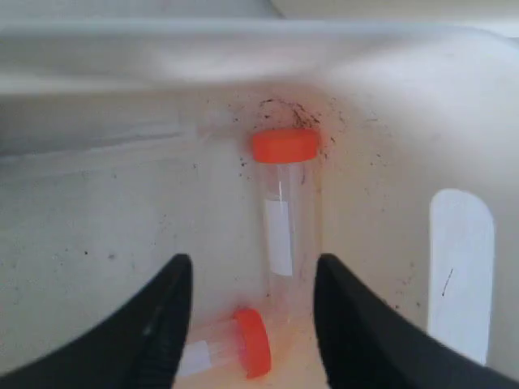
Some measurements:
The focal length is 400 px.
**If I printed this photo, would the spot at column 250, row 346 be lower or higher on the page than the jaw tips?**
lower

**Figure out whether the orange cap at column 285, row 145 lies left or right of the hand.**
right

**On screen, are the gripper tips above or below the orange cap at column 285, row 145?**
below

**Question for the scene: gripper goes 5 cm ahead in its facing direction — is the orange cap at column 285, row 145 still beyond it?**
yes

